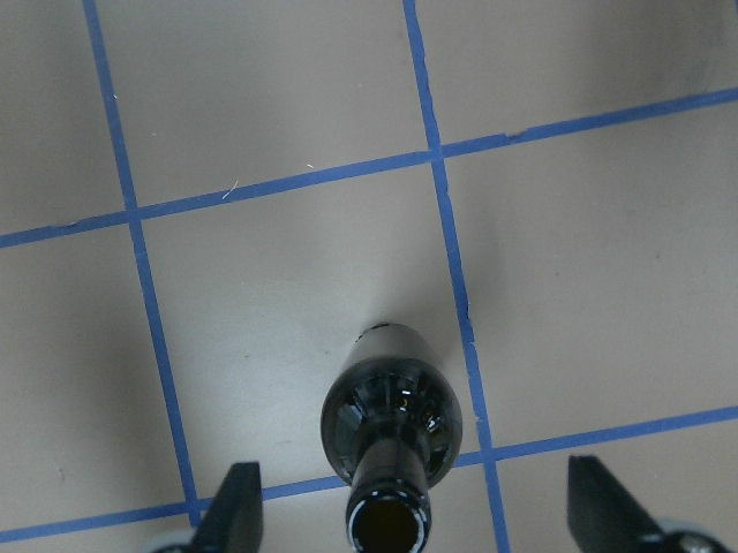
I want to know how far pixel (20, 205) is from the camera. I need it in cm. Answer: 42.2 cm
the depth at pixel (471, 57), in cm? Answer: 40.3 cm
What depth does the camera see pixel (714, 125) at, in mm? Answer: 400 mm
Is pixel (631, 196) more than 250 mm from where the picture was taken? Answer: Yes
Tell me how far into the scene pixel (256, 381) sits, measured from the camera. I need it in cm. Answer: 42.4 cm
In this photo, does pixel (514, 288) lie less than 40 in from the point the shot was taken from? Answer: Yes
